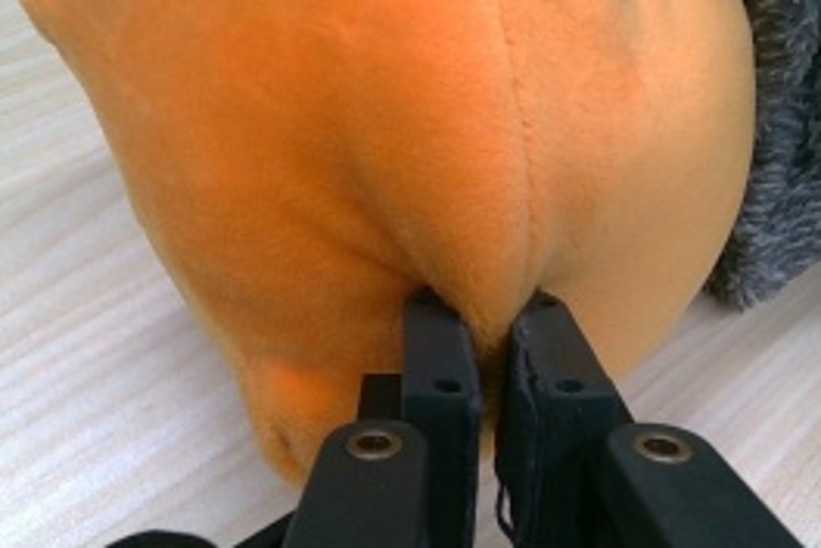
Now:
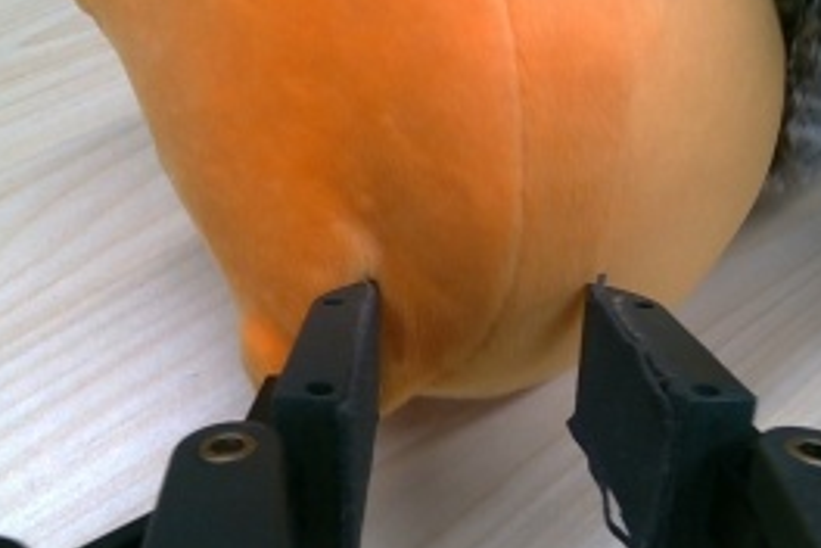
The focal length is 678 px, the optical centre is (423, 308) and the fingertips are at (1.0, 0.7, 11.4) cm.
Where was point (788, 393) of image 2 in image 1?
[727, 418]
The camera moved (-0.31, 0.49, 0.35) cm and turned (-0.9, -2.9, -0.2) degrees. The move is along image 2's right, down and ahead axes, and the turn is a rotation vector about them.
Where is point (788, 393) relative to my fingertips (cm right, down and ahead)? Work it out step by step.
Match in image 1: (727, 418)
Lens distortion: small
With the camera's turn undone = (727, 418) rotated by (0.9, 2.9, 0.2) degrees = (768, 411)
Shift in x = 768 − 788 = -20 px
Pixels from centre = 768 − 423 = 345 px
Depth = (focal length × move right − pixels from centre × move ahead) / shift = (678 × (-0.31) − 345 × 0.35) / (-20) = (-210.18 − 120.75) / (-20) = -330.93 / (-20) = 16.5 cm
Right of the camera = (x − centre x) × depth / focal length = (788 − 423) × 16.5 / 678 = 8.9 cm
Down from the camera = (y − centre y) × depth / focal length = (393 − 308) × 16.5 / 678 = 2.1 cm
Offset = (right, down, depth) − fingertips = (8.9, 2.1, 16.5) − (1.0, 0.7, 11.4) = (7.9, 1.4, 5.1) cm
Between the fingers? no
